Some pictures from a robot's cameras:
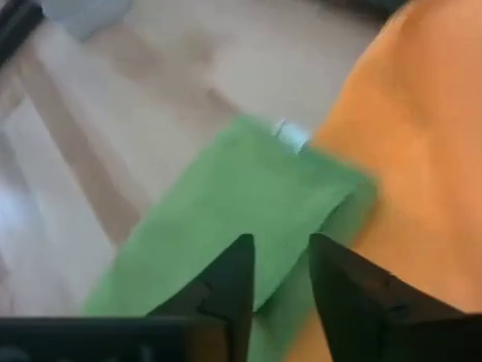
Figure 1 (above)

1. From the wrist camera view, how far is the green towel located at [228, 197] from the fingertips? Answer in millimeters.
68
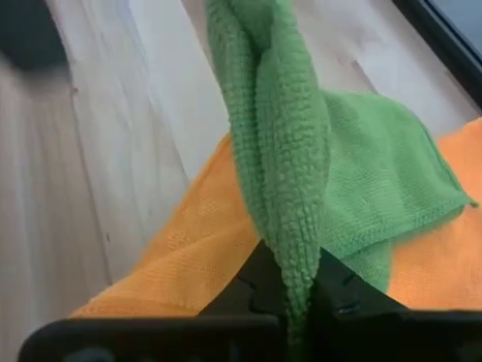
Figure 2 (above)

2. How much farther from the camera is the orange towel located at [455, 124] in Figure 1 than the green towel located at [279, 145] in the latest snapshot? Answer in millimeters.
65
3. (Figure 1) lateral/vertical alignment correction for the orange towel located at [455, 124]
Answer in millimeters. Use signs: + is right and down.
+79, -31
